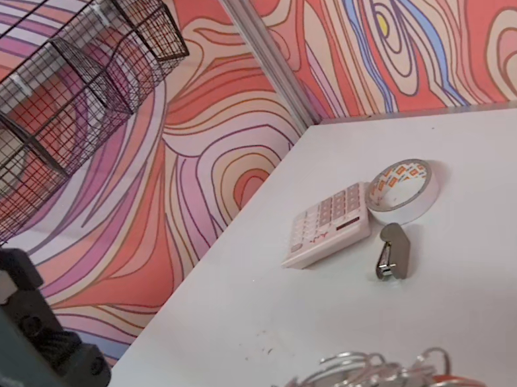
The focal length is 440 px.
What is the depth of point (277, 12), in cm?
79.5
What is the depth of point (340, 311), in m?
0.51
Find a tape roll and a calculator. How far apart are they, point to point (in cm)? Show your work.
Tape roll: at (405, 187), depth ≈ 55.6 cm
Calculator: at (330, 226), depth ≈ 58.8 cm
Gap across the image ≈ 10.1 cm
Depth gap = 58.8 - 55.6 = 3.2 cm
Total distance = √(gap across the image² + depth gap²) = √(10.1² + 3.2²) = 10.6 cm
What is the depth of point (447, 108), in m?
0.69
